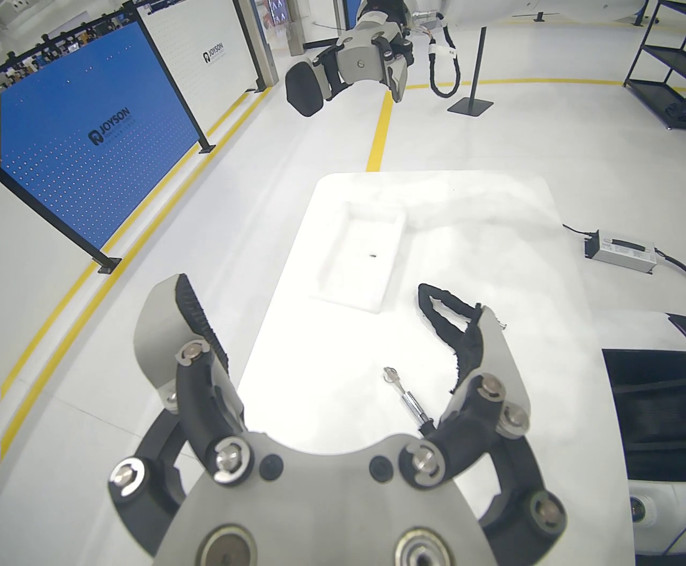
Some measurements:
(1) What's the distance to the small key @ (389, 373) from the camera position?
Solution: It's about 418 mm away.
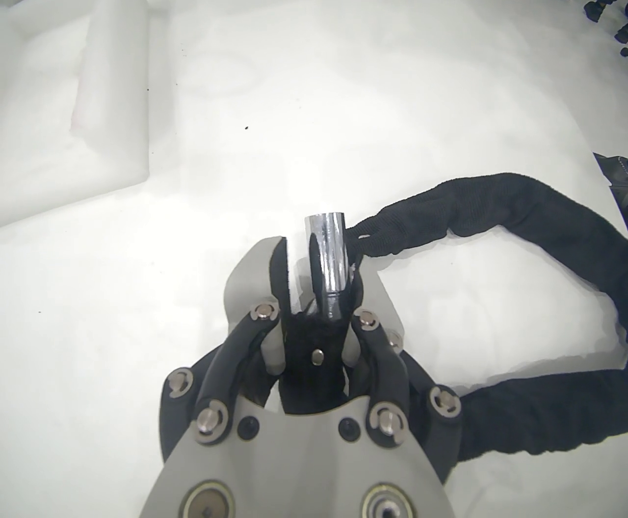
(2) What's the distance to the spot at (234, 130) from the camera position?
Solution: It's about 169 mm away.
